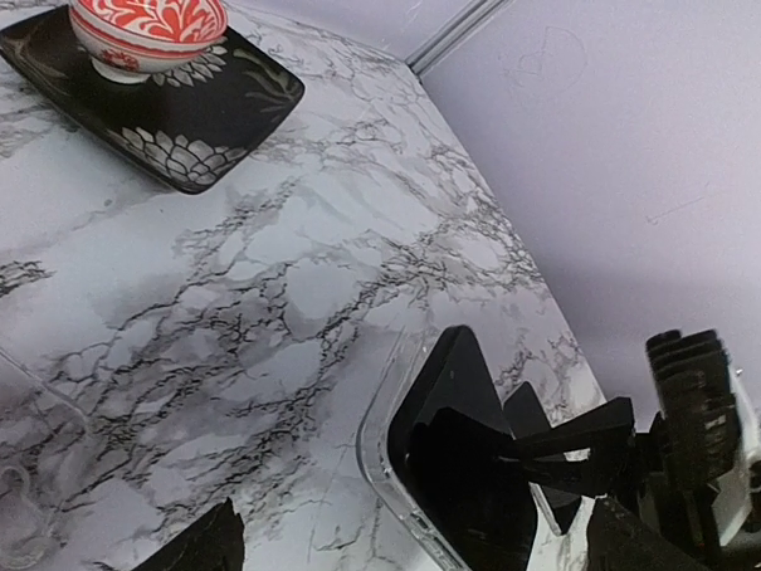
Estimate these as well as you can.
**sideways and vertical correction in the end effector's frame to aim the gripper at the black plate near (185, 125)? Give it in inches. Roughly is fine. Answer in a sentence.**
Move the gripper 6 inches to the left and 4 inches up.

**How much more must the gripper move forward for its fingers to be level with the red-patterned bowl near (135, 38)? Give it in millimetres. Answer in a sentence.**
Only counting the approach direction, the red-patterned bowl near (135, 38) is forward of the fingertip plane by 150 millimetres.

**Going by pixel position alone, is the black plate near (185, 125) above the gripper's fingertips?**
Yes.

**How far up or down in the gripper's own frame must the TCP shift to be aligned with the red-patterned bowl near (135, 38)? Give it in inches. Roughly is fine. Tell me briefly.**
Move 6 inches up.

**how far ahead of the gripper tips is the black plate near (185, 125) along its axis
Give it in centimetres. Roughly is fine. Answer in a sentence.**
Depth-wise, along the approach, the black plate near (185, 125) lies in front of the fingers by 21 centimetres.

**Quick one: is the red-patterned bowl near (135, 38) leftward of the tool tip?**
yes

